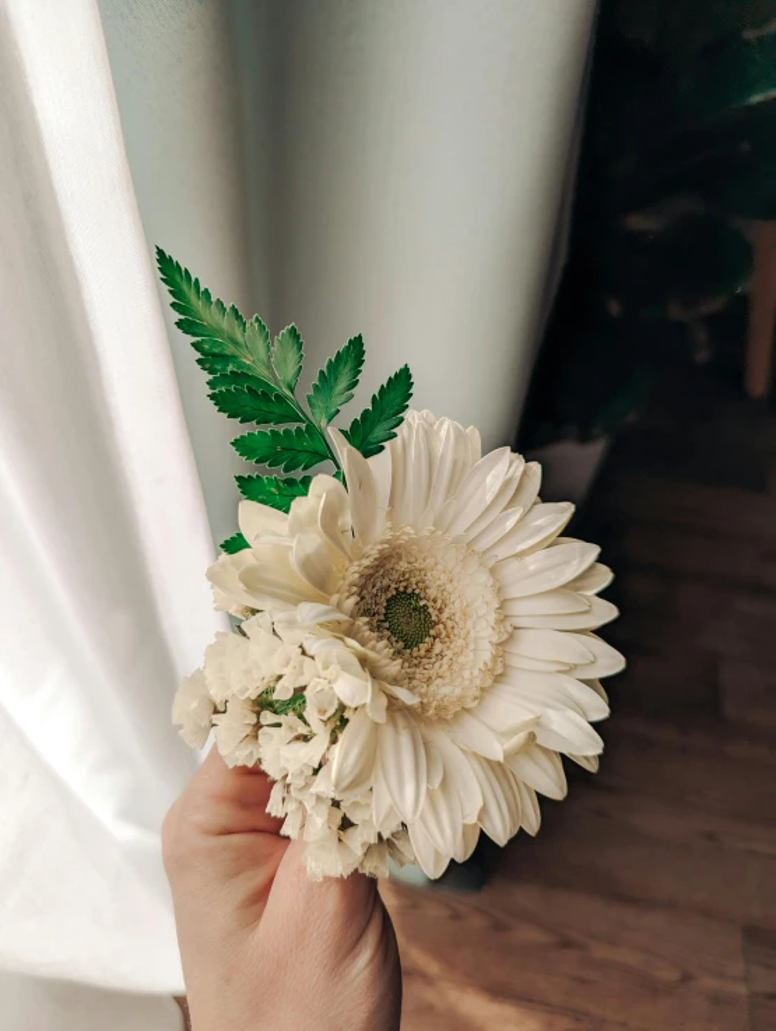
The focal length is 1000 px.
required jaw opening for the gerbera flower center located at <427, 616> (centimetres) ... 4.2
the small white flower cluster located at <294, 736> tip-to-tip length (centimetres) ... 5.9
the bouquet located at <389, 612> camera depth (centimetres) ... 22.1
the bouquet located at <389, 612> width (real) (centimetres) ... 9.7
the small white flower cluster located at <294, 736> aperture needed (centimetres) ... 3.5
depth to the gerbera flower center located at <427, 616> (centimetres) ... 22.6
